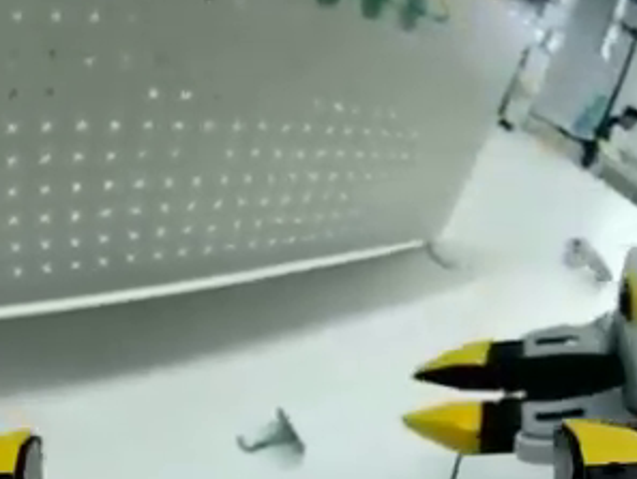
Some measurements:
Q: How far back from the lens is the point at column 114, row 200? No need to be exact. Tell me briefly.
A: Its depth is about 0.34 m.
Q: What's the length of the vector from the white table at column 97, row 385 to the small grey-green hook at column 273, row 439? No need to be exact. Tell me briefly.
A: approx 0.15 m
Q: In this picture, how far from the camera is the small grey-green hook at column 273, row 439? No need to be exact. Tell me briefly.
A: Around 0.34 m.
